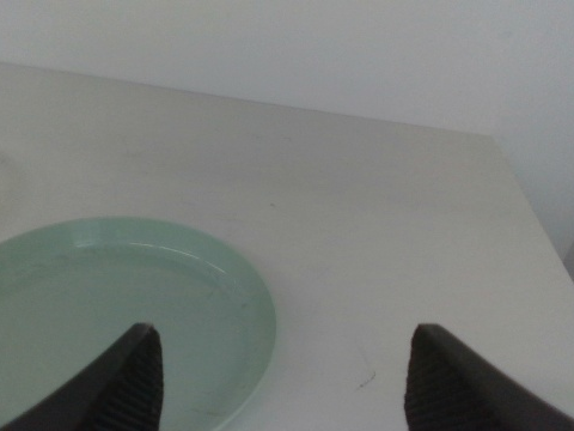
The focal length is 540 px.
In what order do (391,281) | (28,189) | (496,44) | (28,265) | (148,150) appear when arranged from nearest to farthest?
(28,265)
(391,281)
(28,189)
(148,150)
(496,44)

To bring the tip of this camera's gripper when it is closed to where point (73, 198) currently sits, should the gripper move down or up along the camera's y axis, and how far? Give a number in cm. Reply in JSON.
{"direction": "up", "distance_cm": 4.5}

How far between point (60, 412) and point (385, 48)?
0.58 meters

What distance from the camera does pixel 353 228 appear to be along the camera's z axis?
439 mm

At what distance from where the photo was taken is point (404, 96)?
62.3cm

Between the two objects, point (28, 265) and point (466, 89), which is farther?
point (466, 89)

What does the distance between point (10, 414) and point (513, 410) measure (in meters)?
0.25

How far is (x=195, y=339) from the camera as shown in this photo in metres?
0.31

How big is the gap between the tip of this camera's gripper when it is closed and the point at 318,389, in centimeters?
19.2

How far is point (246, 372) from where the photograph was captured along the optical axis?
293 mm

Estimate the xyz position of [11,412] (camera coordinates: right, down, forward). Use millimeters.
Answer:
(-133, 95, 257)

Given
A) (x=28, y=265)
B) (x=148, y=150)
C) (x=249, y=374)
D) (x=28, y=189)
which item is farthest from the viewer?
(x=148, y=150)

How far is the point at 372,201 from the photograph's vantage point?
480mm

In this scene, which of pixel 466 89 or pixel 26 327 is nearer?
pixel 26 327

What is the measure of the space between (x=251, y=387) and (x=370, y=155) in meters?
0.33

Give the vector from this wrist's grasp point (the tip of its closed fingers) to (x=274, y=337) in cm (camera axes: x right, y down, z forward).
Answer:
(-0.8, 3.8, 19.2)

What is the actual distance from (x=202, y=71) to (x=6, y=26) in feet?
0.75

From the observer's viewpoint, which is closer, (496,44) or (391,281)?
(391,281)

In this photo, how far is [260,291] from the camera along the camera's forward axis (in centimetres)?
34.3

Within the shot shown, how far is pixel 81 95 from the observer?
57.9cm

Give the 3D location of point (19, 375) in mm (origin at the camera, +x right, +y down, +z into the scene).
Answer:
(-138, 83, 275)

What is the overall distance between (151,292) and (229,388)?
0.09 m

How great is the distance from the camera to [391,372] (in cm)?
31.8

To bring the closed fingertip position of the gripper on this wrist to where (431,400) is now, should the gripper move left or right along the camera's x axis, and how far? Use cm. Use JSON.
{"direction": "right", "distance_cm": 2.7}

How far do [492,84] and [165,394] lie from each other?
50.0 centimetres

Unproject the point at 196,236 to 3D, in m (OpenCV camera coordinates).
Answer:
(-0.063, 0.015, 0.372)

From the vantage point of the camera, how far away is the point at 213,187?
46.1 centimetres
